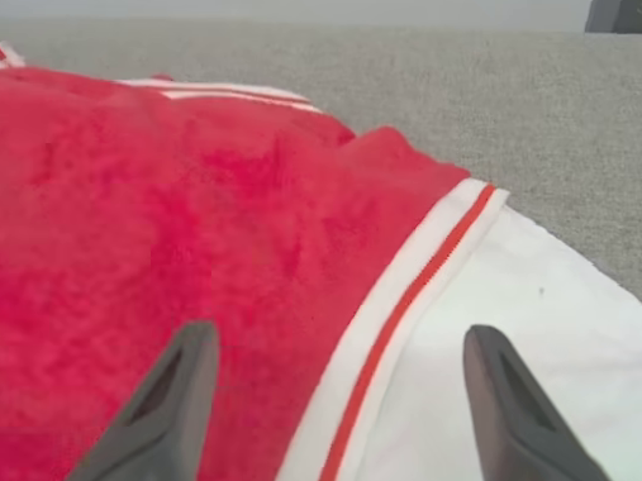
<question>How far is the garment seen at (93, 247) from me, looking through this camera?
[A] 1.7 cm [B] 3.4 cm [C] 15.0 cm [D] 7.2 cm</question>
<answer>[C] 15.0 cm</answer>
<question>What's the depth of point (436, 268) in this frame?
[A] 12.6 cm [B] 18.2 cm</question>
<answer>[B] 18.2 cm</answer>
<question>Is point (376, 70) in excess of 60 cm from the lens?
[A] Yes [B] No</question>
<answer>[B] No</answer>
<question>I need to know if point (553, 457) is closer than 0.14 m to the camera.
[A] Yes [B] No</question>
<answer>[A] Yes</answer>
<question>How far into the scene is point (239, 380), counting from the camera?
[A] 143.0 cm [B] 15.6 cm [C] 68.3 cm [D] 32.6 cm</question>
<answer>[B] 15.6 cm</answer>
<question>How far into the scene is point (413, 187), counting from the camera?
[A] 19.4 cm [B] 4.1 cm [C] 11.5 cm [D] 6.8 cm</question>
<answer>[A] 19.4 cm</answer>
